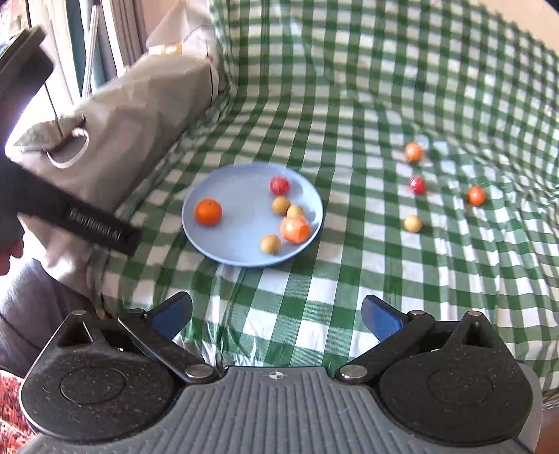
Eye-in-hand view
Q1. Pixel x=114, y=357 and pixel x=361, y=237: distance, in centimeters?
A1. 35.1 centimeters

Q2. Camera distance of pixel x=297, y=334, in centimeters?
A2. 27.8 centimeters

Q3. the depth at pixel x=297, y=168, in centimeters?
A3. 46.3 centimeters

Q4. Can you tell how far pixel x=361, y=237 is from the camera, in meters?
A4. 0.364 meters

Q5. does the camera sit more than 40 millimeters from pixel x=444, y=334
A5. yes

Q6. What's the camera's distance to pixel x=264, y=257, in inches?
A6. 13.0 inches

